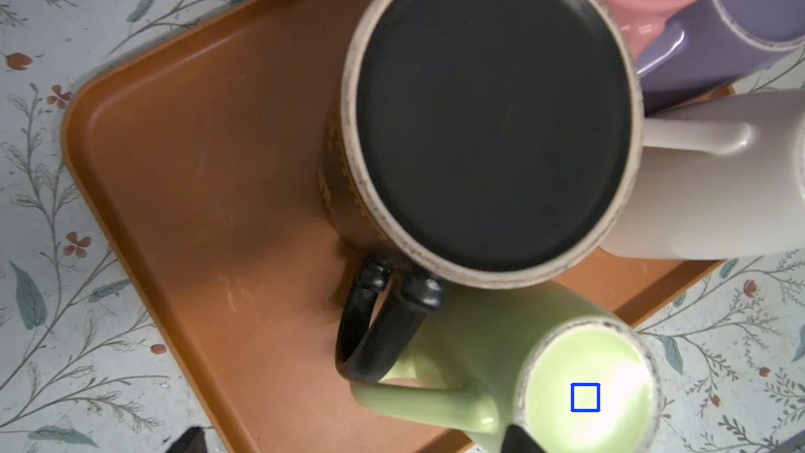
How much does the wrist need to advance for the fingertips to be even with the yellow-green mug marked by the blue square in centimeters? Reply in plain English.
Approx. 3.0 centimetres.
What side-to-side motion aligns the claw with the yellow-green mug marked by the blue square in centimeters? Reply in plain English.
Best guess: 8.2 centimetres right.
